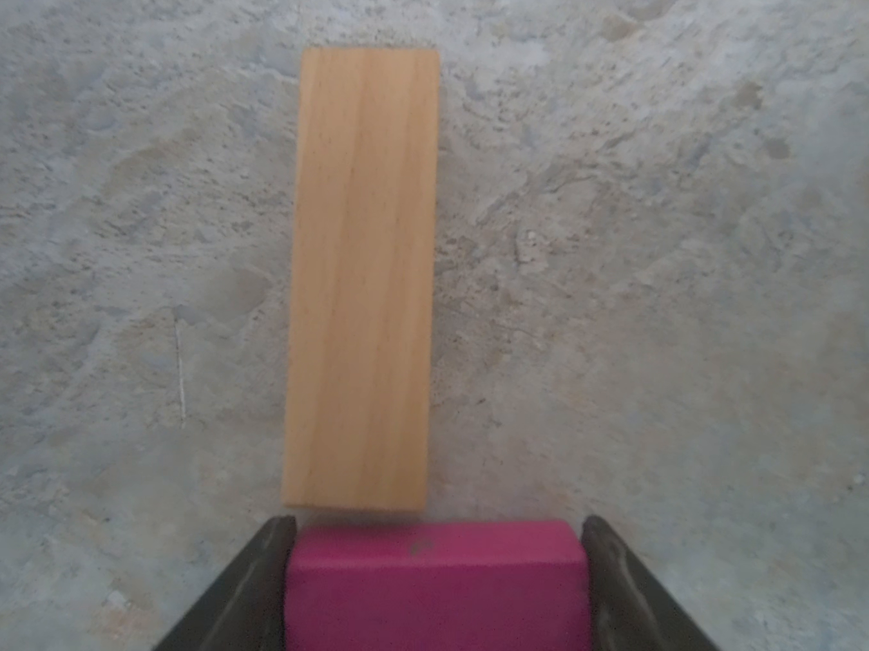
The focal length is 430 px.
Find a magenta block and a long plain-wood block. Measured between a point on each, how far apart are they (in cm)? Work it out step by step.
Magenta block: pixel (466, 584), depth ≈ 8.1 cm
Long plain-wood block: pixel (368, 118), depth ≈ 9.1 cm
Offset across the image ≈ 8.7 cm
Depth offset = 9.1 - 8.1 = 1.0 cm
Total distance = √(offset across the image² + depth offset²) = √(8.7² + 1.0²) = 8.8 cm
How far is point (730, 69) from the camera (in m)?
0.104
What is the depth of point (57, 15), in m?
0.110
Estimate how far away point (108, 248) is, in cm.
10.7
